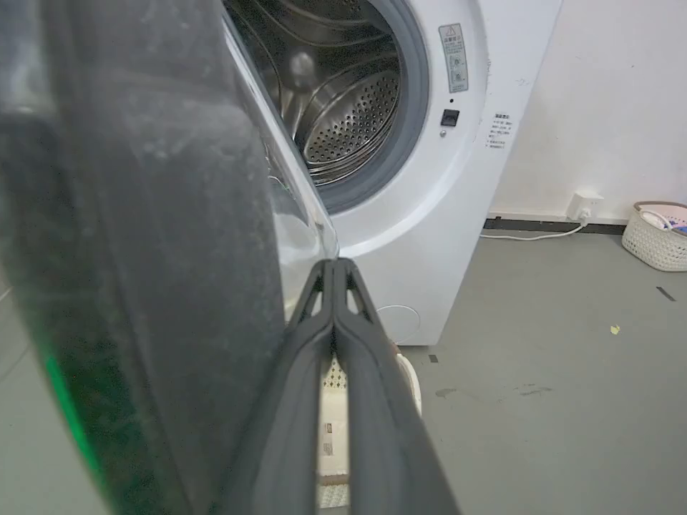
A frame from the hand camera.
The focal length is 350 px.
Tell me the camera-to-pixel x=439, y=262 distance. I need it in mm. 598
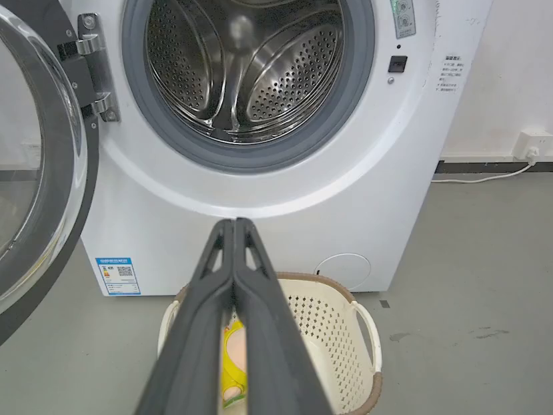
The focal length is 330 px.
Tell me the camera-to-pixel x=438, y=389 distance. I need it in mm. 582
